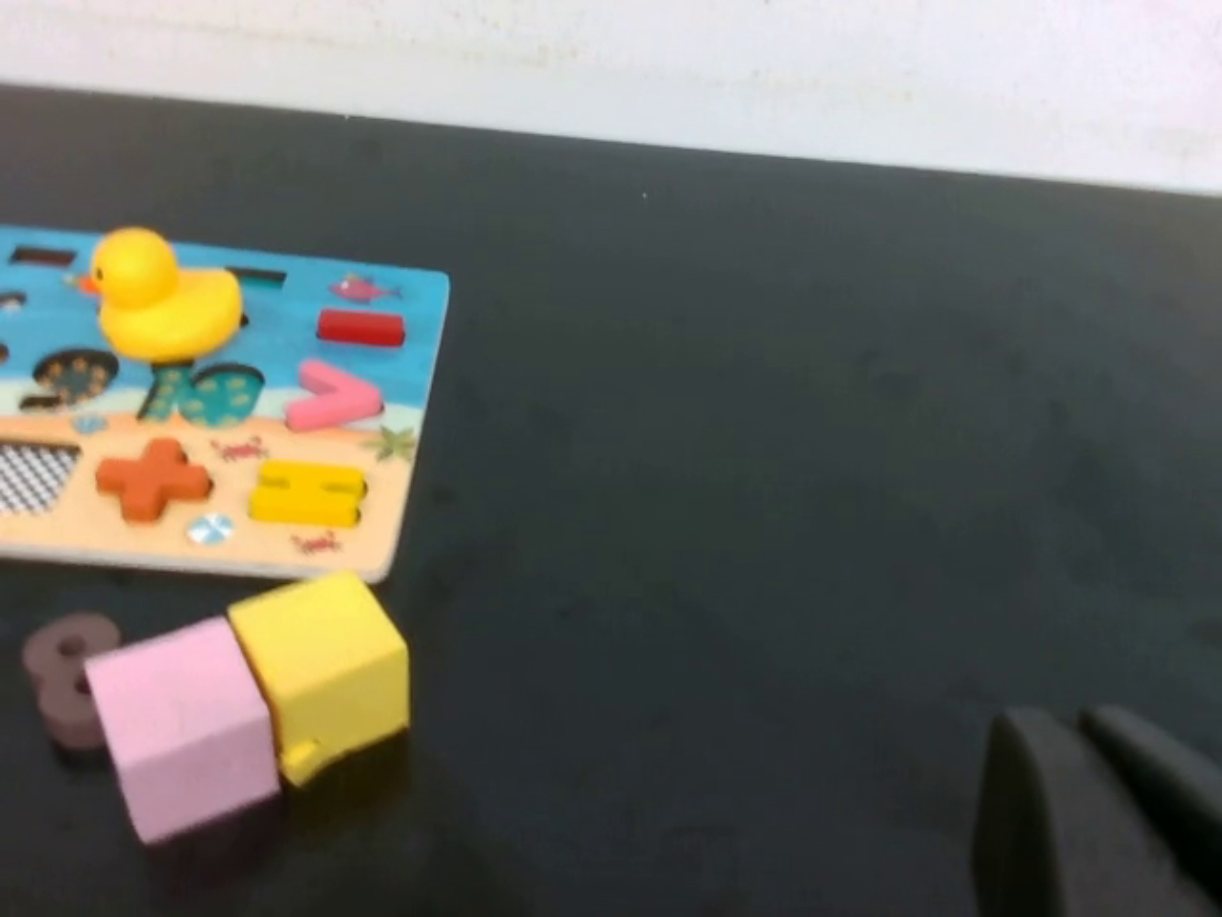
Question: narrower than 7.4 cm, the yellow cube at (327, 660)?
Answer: yes

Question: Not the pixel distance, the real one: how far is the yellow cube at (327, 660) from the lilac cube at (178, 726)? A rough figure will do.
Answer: 4 cm or so.

